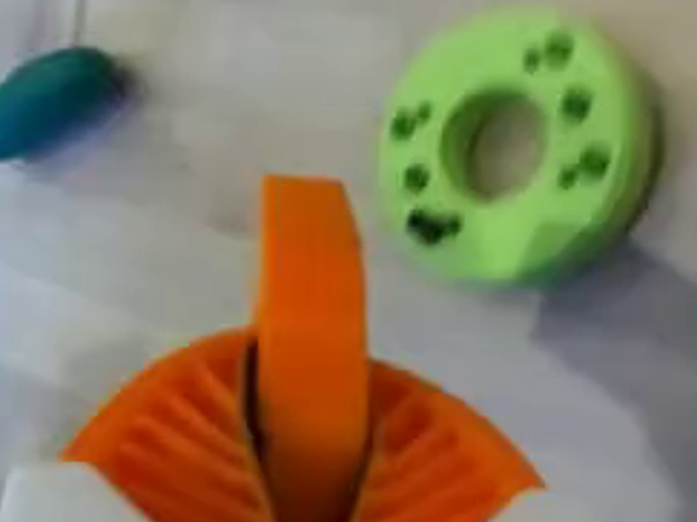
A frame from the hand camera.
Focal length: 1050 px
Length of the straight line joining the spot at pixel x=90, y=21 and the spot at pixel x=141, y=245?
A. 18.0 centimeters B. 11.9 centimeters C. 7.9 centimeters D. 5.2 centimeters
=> B
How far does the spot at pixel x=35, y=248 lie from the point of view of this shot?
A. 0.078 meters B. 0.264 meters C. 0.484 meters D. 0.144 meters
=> C
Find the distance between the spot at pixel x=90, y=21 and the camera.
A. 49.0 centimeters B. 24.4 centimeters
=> A
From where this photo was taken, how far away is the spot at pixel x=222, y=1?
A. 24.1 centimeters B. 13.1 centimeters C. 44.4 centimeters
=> C
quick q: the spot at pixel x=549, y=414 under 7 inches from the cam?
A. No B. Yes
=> A
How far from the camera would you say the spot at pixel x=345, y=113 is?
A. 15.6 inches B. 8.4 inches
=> A
